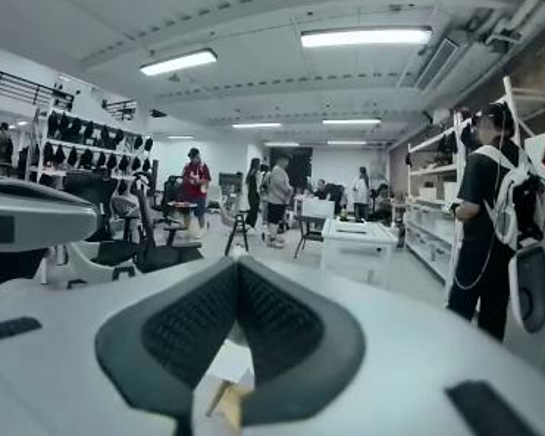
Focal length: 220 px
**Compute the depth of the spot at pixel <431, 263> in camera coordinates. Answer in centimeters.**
Approximately 282.5 centimeters.

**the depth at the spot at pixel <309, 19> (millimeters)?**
I'd estimate 1691 millimeters.

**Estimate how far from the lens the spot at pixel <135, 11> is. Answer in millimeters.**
About 1347 millimeters from the camera.

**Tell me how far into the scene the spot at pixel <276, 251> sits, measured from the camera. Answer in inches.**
149.2 inches.

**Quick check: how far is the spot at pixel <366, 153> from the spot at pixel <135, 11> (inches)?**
217.2 inches

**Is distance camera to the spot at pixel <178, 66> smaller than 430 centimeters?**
Yes

